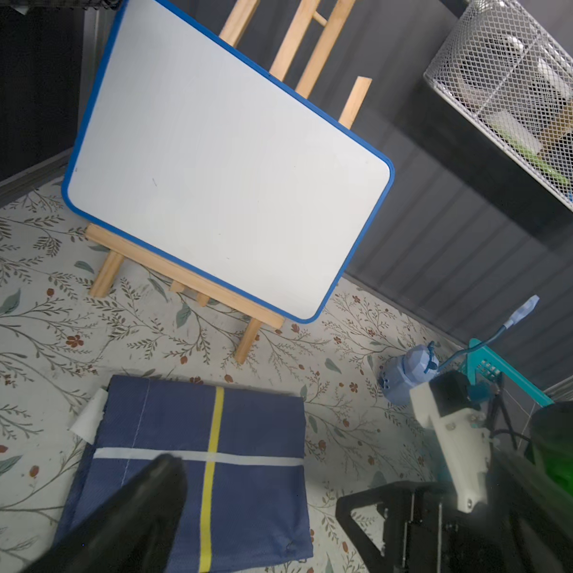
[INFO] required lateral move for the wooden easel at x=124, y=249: left
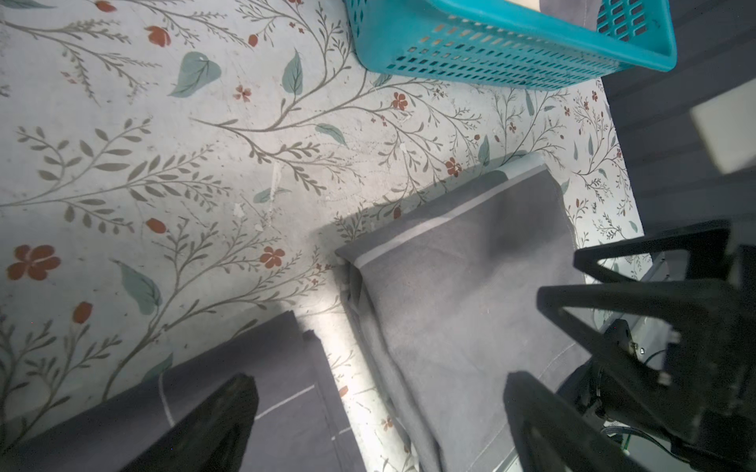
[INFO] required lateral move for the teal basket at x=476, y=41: right
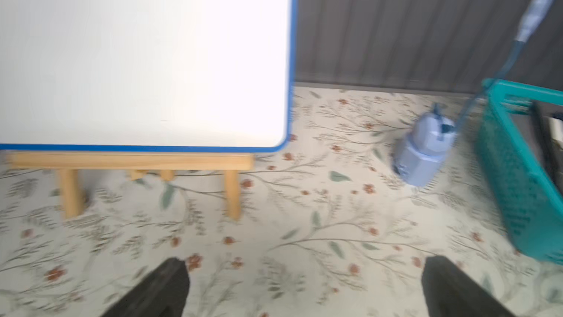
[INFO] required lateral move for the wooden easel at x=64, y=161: left
